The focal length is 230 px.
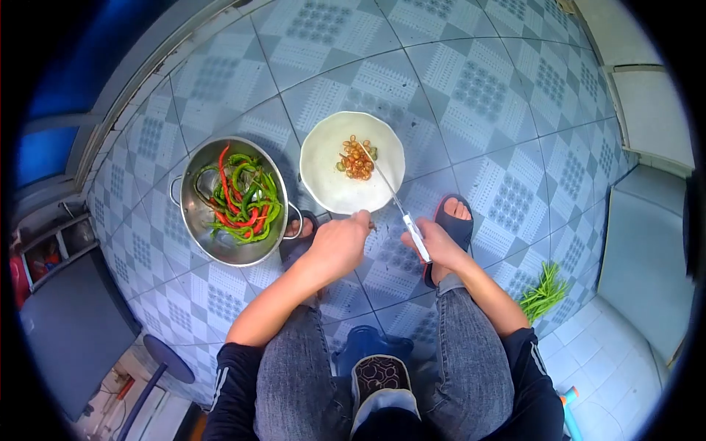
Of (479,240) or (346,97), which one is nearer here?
(346,97)

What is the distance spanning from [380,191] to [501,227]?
0.362 m

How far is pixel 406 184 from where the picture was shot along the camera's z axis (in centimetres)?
49.9

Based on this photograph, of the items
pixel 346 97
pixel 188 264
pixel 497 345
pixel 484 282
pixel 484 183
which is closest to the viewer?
pixel 497 345

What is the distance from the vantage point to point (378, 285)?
1.901 feet

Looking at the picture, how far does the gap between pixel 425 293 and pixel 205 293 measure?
695 millimetres

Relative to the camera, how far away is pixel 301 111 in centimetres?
44.9

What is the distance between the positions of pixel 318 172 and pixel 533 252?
2.206ft

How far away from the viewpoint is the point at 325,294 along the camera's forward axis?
1.927ft

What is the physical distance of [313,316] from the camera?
0.398 metres

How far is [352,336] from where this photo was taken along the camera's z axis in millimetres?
628

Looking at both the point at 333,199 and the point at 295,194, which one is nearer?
the point at 333,199

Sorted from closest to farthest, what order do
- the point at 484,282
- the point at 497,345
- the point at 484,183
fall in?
1. the point at 497,345
2. the point at 484,282
3. the point at 484,183

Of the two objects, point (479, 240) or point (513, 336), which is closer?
point (513, 336)

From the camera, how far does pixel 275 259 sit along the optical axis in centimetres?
56.6

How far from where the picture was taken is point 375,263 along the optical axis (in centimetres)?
56.0

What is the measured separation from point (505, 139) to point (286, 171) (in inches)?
21.72

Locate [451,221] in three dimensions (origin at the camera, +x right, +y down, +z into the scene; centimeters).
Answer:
(21.4, -1.2, 48.2)

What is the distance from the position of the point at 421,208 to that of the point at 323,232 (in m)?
0.279

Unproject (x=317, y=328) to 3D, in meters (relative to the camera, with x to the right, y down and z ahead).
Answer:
(-0.069, 0.178, 0.367)

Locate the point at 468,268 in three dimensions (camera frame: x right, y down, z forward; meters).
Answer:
(0.181, 0.067, 0.331)

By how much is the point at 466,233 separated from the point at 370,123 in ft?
1.067

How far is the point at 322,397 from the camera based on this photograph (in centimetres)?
21.3
